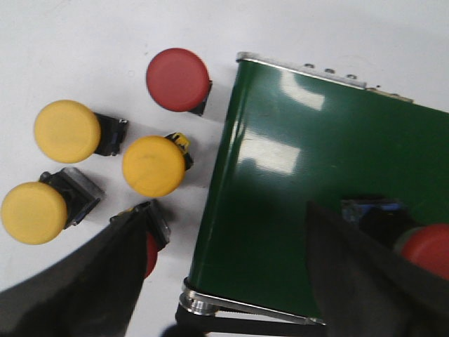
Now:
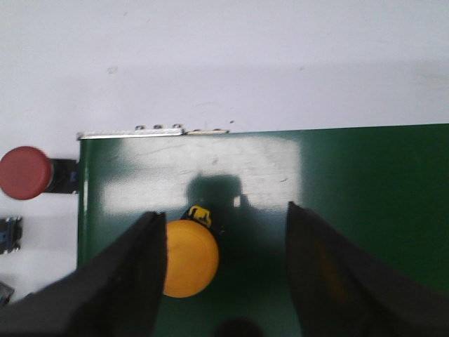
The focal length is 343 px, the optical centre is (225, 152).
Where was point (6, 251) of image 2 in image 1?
[112, 154]
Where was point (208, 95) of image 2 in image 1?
[365, 47]
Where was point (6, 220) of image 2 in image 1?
[119, 120]
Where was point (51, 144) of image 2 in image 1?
hidden
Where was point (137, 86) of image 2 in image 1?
[289, 11]
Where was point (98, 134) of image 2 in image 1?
[270, 61]
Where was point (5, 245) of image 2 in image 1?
[112, 147]
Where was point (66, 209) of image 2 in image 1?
[176, 128]
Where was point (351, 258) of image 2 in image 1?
on the gripper
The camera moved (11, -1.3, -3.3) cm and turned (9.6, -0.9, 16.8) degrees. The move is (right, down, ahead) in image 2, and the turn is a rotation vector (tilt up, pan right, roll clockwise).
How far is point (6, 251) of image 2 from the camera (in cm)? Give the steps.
Match in image 1: (112, 154)
Lens distortion: small
Without the rotation = (112, 154) rotated by (-9.6, 0.9, -16.8) degrees = (129, 244)
Disparity in x = 129 − 6 = 123 px
Pixels from centre = 129 − 225 = -96 px
Depth = (focal length × move right − pixels from centre × move ahead) / disparity = (343 × 11 − (-96) × (-3.3)) / 123 = (3773 − 316.8) / 123 = 3456.2 / 123 = 28.1 cm
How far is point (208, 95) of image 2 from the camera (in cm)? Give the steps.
Match in image 1: (365, 47)
Lens distortion: small
Without the rotation = (365, 47) rotated by (-9.6, 0.9, -16.8) degrees = (338, 71)
Disparity in x = 338 − 208 = 130 px
Pixels from centre = 338 − 225 = 113 px
Depth = (focal length × move right − pixels from centre × move ahead) / disparity = (343 × 11 − 113 × (-3.3)) / 130 = (3773 − (-372.9)) / 130 = 4145.9 / 130 = 31.9 cm
